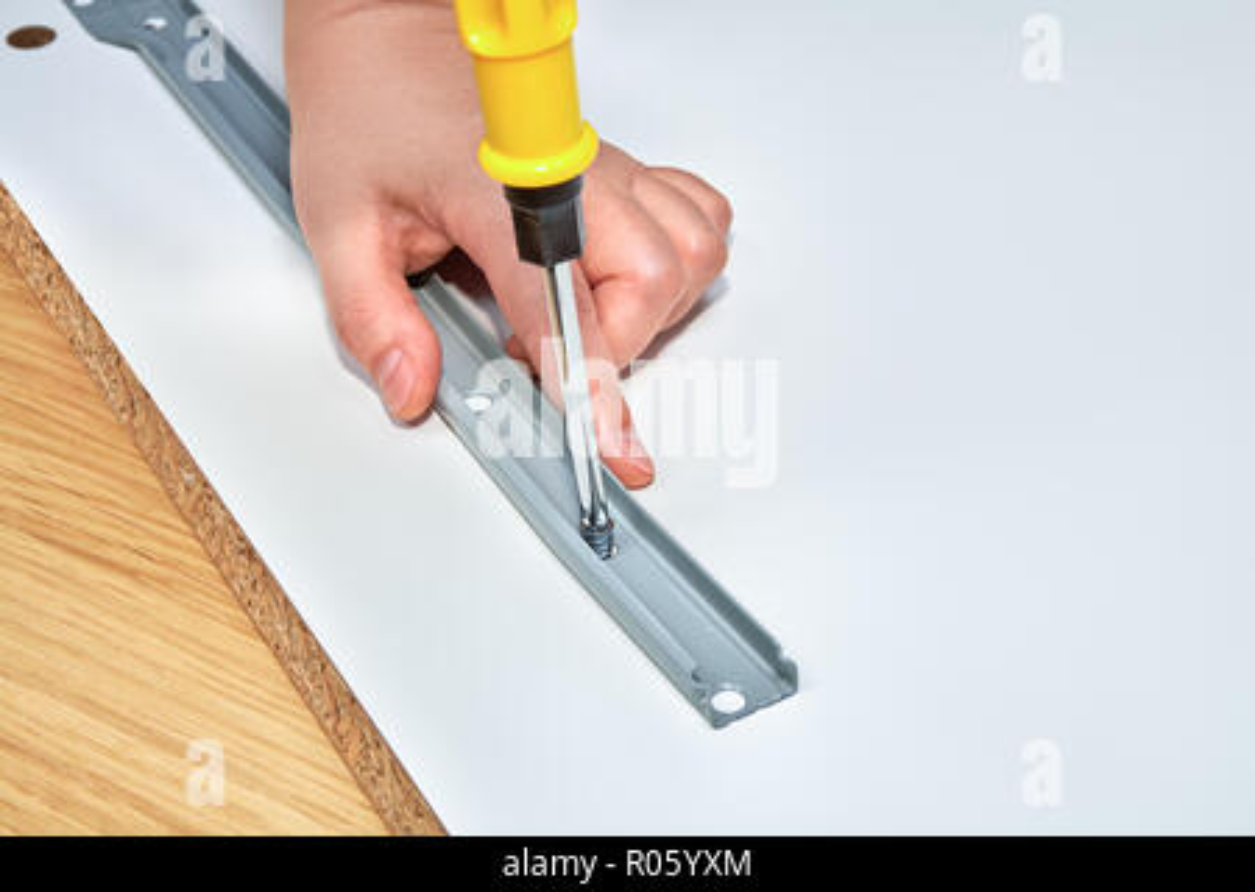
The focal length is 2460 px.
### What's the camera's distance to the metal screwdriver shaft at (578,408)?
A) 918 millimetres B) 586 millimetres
B

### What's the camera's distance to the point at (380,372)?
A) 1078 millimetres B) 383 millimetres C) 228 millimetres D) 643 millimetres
D

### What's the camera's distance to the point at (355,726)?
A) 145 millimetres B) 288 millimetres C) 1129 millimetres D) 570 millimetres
D

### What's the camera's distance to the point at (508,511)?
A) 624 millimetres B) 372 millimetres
A

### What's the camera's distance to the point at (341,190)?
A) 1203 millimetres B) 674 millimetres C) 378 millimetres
B

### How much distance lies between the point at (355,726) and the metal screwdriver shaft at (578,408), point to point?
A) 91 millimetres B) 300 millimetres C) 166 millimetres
A

